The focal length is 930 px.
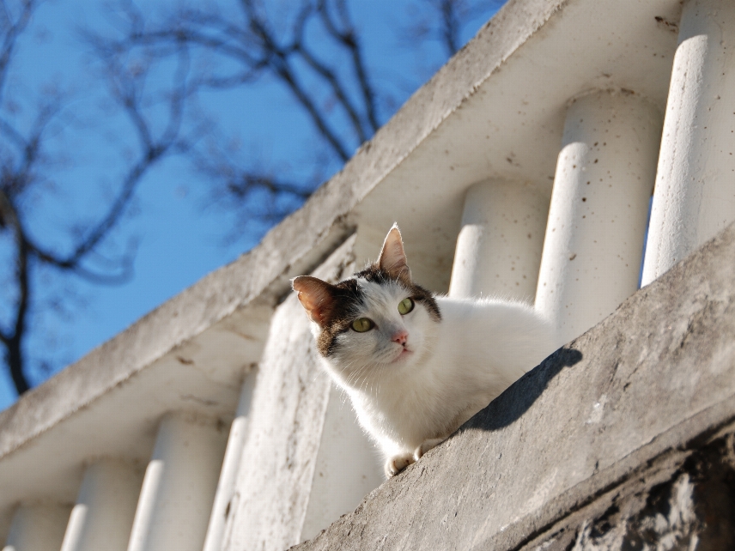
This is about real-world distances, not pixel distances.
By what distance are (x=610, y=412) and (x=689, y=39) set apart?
1.37 meters

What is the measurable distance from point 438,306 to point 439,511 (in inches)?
34.4

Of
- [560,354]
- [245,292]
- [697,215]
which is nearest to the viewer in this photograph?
[560,354]

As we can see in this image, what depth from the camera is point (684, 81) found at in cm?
256

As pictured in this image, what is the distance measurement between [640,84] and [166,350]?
8.11 feet

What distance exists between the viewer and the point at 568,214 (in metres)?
2.95

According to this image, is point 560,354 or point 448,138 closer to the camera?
point 560,354

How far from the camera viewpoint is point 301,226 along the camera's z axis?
13.5ft

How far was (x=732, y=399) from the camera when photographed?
1436 mm

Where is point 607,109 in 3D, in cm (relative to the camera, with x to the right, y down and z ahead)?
(80, -55, 309)

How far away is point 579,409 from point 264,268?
2.59m

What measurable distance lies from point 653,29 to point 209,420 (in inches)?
115

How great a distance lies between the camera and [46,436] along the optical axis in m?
4.89

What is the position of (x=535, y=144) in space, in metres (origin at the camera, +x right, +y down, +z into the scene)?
(0.62, -0.48, 3.44)

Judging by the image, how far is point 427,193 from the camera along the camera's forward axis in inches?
148

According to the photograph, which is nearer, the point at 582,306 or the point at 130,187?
the point at 582,306

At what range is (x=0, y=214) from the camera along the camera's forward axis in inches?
397

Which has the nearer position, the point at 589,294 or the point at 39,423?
the point at 589,294

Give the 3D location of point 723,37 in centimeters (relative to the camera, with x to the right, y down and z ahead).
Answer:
(97, -65, 255)

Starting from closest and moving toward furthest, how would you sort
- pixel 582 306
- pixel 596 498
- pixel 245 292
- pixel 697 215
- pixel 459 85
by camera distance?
pixel 596 498
pixel 697 215
pixel 582 306
pixel 459 85
pixel 245 292

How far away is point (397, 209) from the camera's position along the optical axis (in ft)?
12.6

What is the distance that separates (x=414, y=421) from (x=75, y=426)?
2.79m

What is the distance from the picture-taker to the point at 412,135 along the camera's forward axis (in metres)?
3.57
